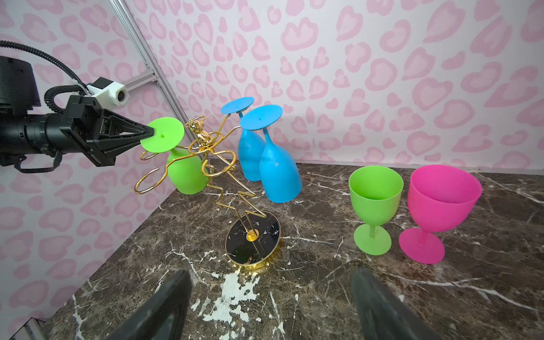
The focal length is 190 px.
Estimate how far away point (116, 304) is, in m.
0.493
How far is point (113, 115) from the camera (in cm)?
32.3
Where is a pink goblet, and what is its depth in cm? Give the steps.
Pixel: (444, 191)
Edge pixels: (405, 253), (456, 168)
Size in pixels = sqrt((456 - 405)^2 + (253 - 168)^2) = 99 px
Real size: about 18.4 cm
Depth = focal length * real size / size in pixels = 190 * 18.4 / 99 = 35.3 cm
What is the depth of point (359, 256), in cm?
41.0
